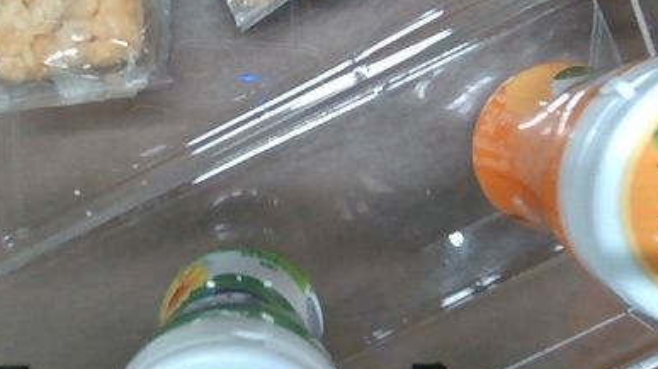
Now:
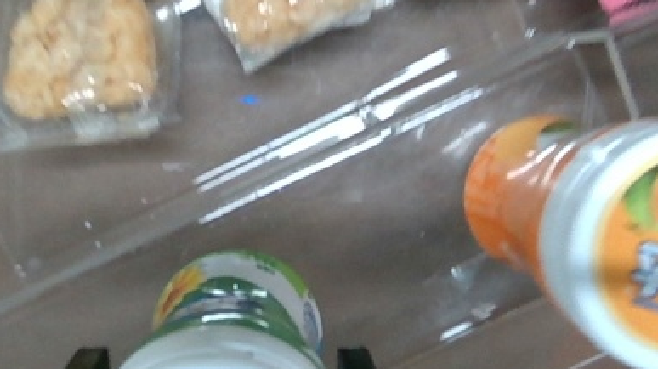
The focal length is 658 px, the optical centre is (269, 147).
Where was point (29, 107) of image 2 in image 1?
[10, 68]
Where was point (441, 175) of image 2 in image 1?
[448, 128]
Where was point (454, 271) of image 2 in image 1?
[463, 231]
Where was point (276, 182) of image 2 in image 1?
[271, 140]
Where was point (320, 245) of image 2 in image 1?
[321, 209]
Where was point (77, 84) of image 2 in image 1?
[59, 42]
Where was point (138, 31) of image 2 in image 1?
out of view
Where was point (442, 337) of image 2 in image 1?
[450, 301]
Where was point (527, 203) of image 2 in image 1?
[543, 152]
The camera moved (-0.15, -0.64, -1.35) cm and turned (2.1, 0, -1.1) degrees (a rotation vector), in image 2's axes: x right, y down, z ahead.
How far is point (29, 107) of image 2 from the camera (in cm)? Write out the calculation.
Same point in image 1: (10, 68)
Lens distortion: small
Without the rotation = (10, 68) rotated by (-2.1, 0, 1.1) degrees = (12, 87)
Parallax in y = 87 - 107 = -20 px
Pixels from centre = 87 - 147 = -60 px
Depth = (focal length * move down - pixels from centre * move ahead) / parallax = (658 * (-0.64) - (-60) * (-1.35)) / (-20) = (-421.12 - 81) / (-20) = -502.12 / (-20) = 25.1 cm
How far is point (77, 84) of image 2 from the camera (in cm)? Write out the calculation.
Same point in image 1: (59, 42)
Lens distortion: small
Without the rotation = (59, 42) rotated by (-2.1, 0, 1.1) degrees = (62, 63)
Parallax in y = 63 - 84 = -21 px
Pixels from centre = 63 - 147 = -84 px
Depth = (focal length * move down - pixels from centre * move ahead) / parallax = (658 * (-0.64) - (-84) * (-1.35)) / (-21) = (-421.12 - 113.4) / (-21) = -534.52 / (-21) = 25.5 cm
